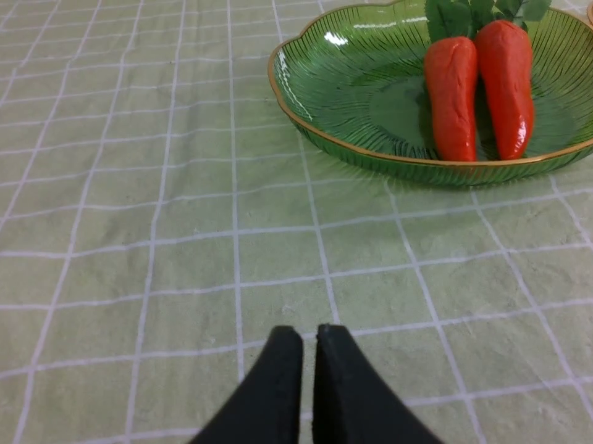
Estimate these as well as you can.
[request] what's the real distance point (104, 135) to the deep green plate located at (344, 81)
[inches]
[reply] About 7.4 in.
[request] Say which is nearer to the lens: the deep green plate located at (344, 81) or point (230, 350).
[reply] Point (230, 350).
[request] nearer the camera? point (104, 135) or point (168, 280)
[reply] Point (168, 280).
